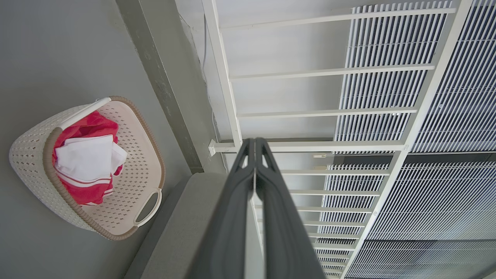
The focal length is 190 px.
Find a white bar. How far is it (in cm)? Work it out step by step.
Location: (412, 67)
Opposite edges: (229, 78), (434, 66)
Span in pixels = sqrt((434 - 229)^2 + (78 - 66)^2) = 205 px
Actual span ≈ 80.0 cm
Distance from the camera = focal length * actual span / span in pixels = 190 * 80.0 / 205 = 74.1 cm
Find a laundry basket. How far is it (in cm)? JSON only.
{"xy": [107, 218], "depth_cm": 43.5}
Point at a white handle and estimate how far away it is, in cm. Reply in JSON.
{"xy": [152, 212], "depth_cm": 46.3}
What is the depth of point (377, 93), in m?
0.808
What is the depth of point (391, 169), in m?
0.960
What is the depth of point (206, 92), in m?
1.057
